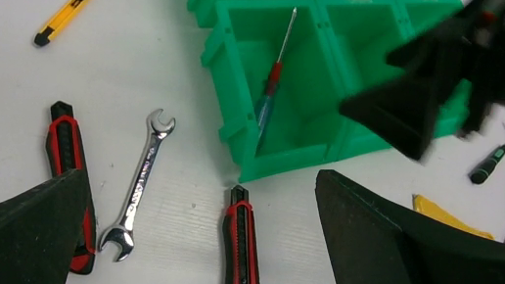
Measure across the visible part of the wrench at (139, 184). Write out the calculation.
Real size ≈ 12.8 cm
Opposite edges: (117, 243), (163, 122)
Size in pixels = √((163 - 117)² + (243 - 122)²) = 129 px
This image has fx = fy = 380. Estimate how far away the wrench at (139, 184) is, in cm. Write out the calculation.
Depth = focal length · real size / size in pixels = 380 · 12.8 / 129 = 37.7 cm
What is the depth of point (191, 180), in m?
0.40
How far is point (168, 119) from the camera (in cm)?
40.8
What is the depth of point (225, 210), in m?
0.40
